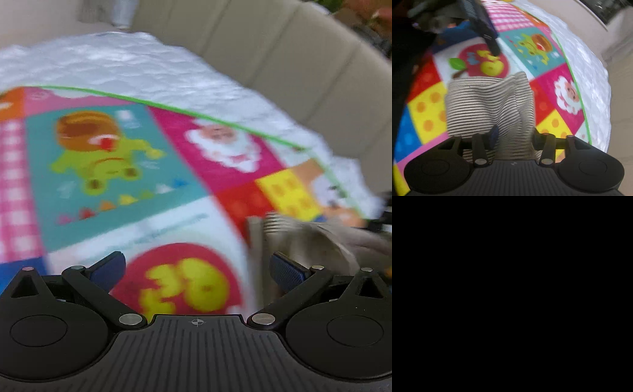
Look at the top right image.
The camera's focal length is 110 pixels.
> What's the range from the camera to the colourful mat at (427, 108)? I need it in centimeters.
17.3
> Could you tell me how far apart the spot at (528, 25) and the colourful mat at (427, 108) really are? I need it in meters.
0.447
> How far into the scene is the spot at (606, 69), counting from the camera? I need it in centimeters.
63.5
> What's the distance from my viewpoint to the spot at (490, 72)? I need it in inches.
9.7
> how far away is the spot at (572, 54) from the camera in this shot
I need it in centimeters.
44.3
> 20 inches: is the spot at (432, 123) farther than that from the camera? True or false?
False.
